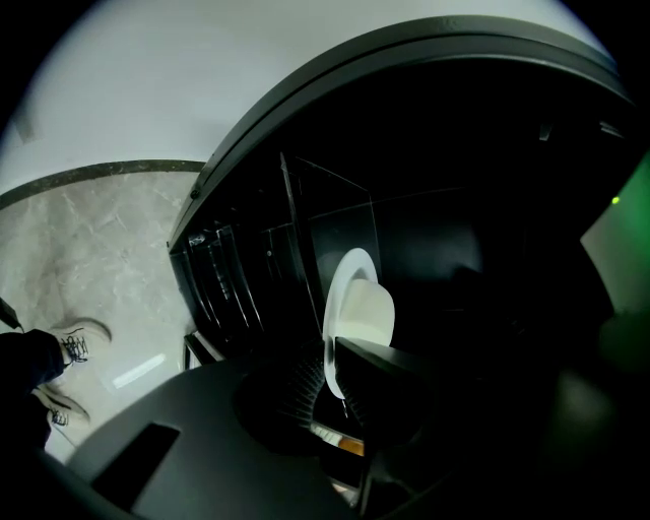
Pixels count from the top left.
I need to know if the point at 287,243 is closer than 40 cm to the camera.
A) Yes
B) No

B

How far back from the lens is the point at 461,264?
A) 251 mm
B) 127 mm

A

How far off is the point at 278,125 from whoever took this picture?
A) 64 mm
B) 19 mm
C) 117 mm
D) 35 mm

A

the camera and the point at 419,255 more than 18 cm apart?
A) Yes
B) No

A

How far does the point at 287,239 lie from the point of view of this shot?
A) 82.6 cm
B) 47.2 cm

B

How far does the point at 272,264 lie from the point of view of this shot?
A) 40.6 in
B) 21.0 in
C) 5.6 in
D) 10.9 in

B

